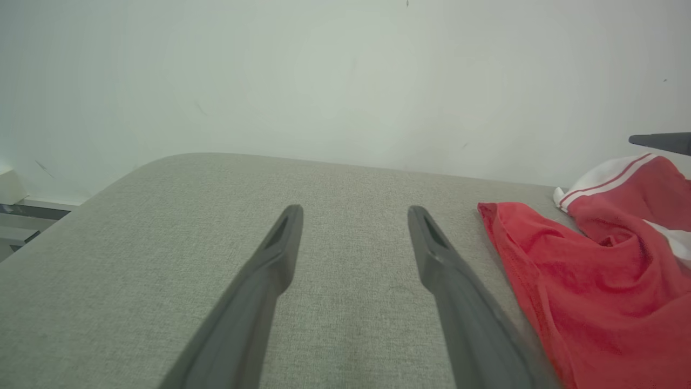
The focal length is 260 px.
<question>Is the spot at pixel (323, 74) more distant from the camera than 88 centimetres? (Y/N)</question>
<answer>N</answer>
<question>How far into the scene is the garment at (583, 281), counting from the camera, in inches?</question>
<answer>About 8.5 inches</answer>
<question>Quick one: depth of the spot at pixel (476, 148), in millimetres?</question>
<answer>About 589 millimetres</answer>
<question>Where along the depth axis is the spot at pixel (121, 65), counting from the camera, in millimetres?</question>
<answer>About 510 millimetres</answer>
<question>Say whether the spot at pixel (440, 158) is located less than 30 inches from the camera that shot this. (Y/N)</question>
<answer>Y</answer>
